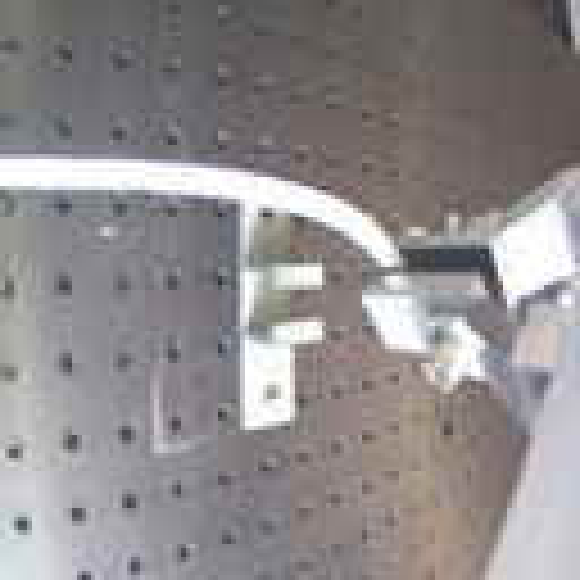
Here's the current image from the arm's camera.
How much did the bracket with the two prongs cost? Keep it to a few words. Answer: Can't tell from the photo.
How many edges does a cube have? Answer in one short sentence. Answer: A cube has 12 edges.
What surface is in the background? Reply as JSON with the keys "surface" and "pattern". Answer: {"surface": "grey metal board", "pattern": "rows of small holes"}
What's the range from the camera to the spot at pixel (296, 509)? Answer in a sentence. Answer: I'd estimate 25.4 cm.
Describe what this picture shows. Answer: A thick white cable curves across a metal board full of small holes towards a shiny metal device on the right, with a pale bracket that has two prongs fixed to the board below it.
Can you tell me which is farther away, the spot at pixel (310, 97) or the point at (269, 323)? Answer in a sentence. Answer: The spot at pixel (310, 97), it's more distant.
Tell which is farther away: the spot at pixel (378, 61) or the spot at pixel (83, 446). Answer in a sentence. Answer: The spot at pixel (378, 61) is deeper.
